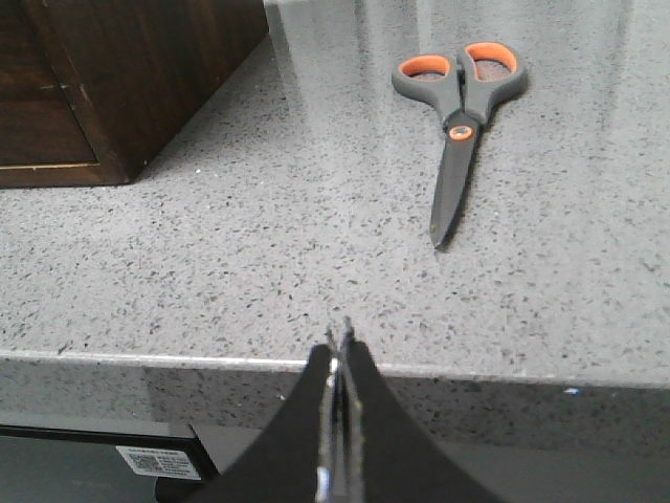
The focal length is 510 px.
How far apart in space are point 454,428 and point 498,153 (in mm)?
139

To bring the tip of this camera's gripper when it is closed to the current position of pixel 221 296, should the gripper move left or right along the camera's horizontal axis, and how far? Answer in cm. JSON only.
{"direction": "left", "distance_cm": 4.7}

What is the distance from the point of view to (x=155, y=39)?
0.301 metres

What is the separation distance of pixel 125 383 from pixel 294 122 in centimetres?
18.6

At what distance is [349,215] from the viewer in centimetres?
23.2

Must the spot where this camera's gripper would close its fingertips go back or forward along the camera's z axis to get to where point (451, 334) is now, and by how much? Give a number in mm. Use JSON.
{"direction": "forward", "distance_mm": 53}

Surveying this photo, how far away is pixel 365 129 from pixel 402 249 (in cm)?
11.2

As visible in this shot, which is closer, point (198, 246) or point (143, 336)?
point (143, 336)

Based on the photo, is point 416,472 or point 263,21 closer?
point 416,472

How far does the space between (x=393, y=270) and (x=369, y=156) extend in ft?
0.302

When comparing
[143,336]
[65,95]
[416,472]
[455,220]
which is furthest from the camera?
[65,95]

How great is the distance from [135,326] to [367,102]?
0.201 metres

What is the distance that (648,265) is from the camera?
18.2 cm

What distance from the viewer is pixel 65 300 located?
21.5 cm

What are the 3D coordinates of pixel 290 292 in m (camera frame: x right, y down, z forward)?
(-0.019, 0.020, 0.198)

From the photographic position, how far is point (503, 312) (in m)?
0.174

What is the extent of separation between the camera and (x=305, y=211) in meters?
0.240

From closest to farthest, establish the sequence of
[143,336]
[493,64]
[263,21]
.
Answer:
[143,336] < [493,64] < [263,21]

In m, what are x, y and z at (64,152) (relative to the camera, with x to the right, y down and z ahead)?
(-0.147, -0.047, 0.277)

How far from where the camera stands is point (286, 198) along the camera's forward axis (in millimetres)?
252

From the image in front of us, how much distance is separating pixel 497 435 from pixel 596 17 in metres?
0.335

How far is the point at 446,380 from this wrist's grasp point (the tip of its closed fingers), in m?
0.055

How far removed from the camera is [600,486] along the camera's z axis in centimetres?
17.9

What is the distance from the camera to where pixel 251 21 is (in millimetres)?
433

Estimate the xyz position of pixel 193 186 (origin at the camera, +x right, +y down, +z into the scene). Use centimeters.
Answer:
(-7.8, -2.9, 27.4)

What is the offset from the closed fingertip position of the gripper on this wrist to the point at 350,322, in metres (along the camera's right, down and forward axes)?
(0.003, -0.003, 0.064)

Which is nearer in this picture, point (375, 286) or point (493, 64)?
point (375, 286)
